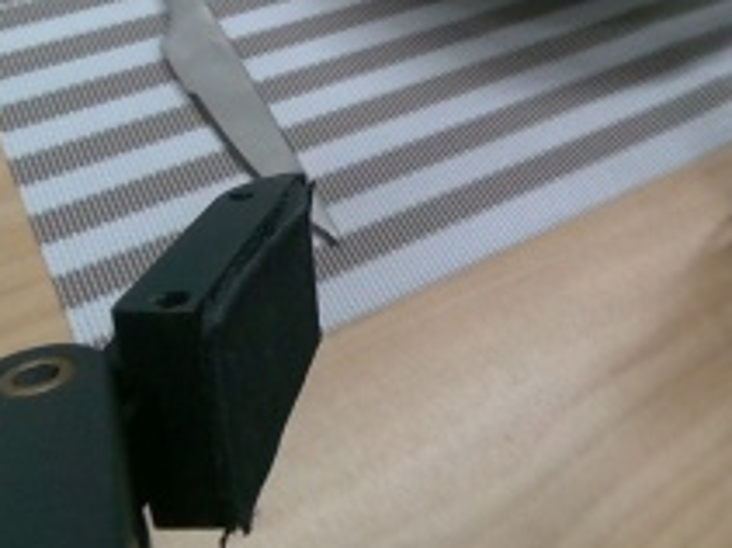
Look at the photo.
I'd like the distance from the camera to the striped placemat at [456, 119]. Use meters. 0.244 m
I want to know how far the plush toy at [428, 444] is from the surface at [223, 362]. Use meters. Not in view
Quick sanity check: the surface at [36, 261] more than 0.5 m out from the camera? No
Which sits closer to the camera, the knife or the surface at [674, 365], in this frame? The surface at [674, 365]
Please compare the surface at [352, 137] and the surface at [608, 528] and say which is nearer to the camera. The surface at [608, 528]
